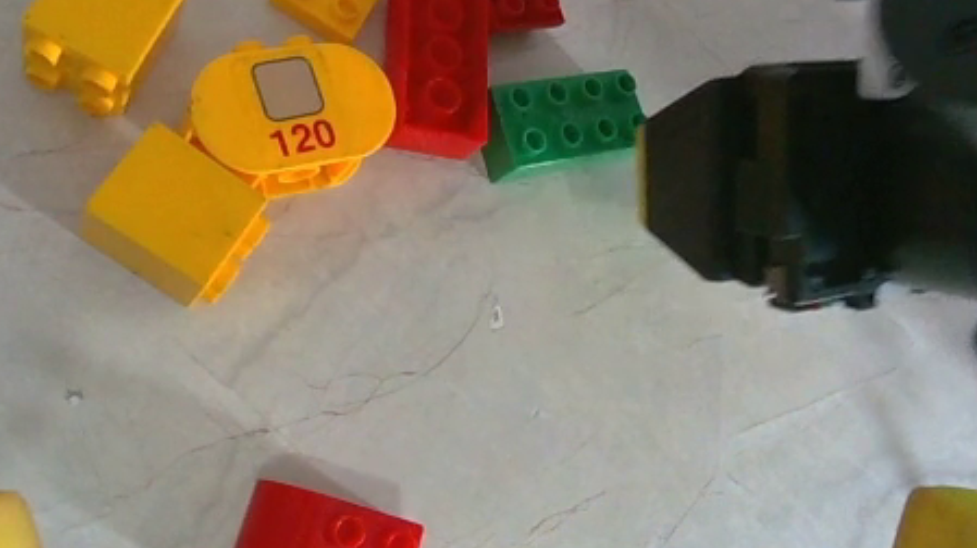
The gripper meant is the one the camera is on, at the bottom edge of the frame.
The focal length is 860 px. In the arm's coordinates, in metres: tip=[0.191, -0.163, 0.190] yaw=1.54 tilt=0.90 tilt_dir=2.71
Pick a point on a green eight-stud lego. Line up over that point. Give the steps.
Green eight-stud lego: pixel (564, 118)
Where the gripper would land: (188, 533)
Gap right in the image: about 0.114 m
Gap up in the image: about 0.141 m
Image right, in the arm's axes = (cos(yaw), sin(yaw)) = (cos(1.54), sin(1.54)) = (0.031, 1.000)
Image up, in the arm's axes = (-sin(yaw), cos(yaw)) = (-1.000, 0.031)
Move = gap right * image right + gap up * image up = 0.114 * (0.031, 1.000) + 0.141 * (-1.000, 0.031) = (-0.137, 0.118) m
Target = tip + move = (0.191, -0.163) + (-0.137, 0.118) = (0.054, -0.045) m
Length of the move = sqrt((-0.137)^2 + 0.118^2) = 0.181 m
Lined up already (within 0.02 m)? 0.181 >= 0.02, so no
